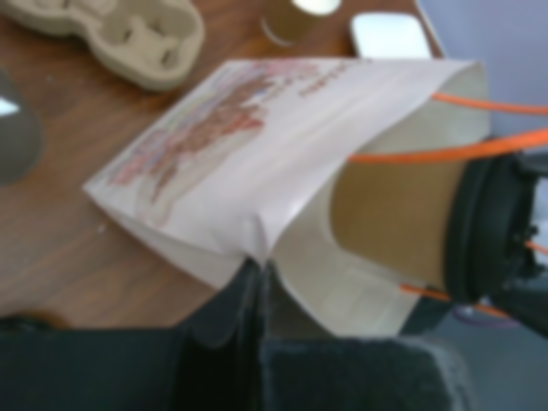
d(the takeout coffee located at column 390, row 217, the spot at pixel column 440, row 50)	0.597m
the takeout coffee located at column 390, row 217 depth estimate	0.175m
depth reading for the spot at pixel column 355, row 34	0.503m
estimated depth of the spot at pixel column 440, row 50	0.626m
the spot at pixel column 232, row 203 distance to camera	0.143m
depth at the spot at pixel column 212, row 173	0.166m
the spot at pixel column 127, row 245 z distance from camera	0.370m
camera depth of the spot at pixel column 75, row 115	0.365m
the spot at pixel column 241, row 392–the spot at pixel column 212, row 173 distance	0.119m
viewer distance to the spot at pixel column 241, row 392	0.063m
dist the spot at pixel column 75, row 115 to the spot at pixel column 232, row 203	0.319m
